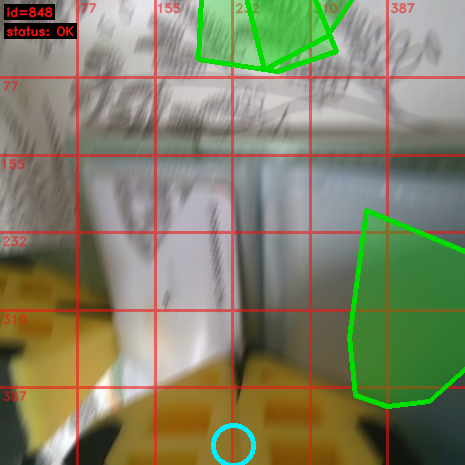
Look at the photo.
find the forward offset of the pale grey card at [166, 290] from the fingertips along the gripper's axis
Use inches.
0.6 in.

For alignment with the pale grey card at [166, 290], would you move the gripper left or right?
Left.

